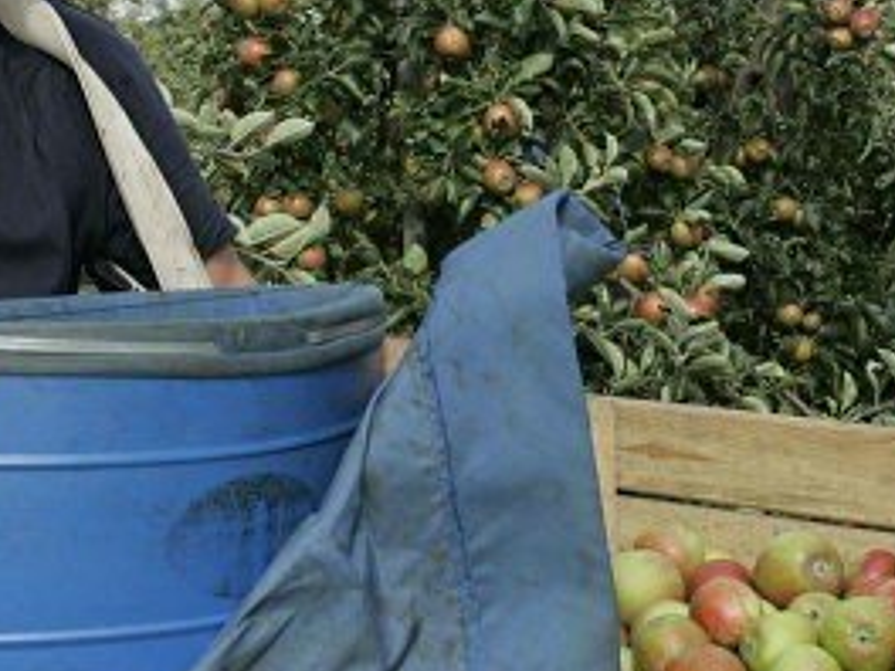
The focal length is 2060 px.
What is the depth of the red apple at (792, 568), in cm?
271.3
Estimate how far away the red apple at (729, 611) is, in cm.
259.6
